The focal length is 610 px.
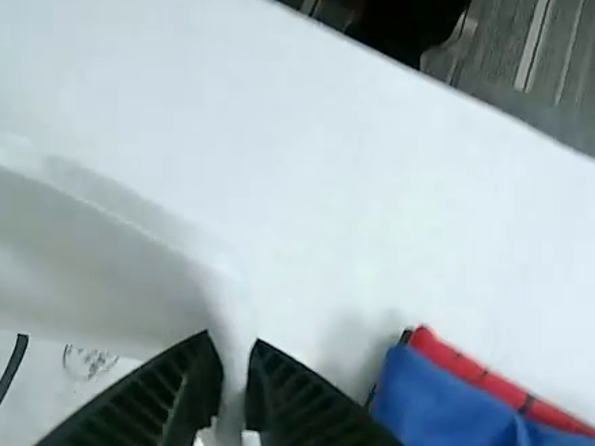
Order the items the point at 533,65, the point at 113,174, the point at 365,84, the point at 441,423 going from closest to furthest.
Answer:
the point at 441,423 < the point at 113,174 < the point at 365,84 < the point at 533,65

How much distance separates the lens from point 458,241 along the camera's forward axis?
0.327m

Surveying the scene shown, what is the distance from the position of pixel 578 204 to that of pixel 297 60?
0.577 feet

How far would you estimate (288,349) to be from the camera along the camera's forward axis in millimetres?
285

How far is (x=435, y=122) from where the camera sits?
0.351 metres

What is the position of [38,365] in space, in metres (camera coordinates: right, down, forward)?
(-0.112, 0.062, 0.257)

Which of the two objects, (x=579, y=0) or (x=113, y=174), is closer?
(x=113, y=174)

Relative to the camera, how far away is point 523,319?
319 millimetres

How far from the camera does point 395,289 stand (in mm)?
308

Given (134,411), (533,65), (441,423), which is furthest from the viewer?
(533,65)

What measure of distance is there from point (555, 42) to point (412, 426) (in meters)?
1.283

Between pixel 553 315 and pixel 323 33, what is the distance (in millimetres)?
199

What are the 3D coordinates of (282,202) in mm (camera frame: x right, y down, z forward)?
(-8, -10, 311)

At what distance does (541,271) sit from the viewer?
332 millimetres

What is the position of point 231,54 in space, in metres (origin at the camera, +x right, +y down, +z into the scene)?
(-0.036, -0.091, 0.338)

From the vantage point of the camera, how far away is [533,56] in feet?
4.310

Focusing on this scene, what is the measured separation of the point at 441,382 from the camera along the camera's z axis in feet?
0.830

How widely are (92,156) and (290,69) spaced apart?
118mm

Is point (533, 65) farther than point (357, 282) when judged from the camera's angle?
Yes

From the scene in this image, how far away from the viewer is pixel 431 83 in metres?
0.360

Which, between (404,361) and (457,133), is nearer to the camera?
(404,361)

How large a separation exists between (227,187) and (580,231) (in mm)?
196

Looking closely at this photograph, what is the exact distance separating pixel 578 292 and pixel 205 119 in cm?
21.7
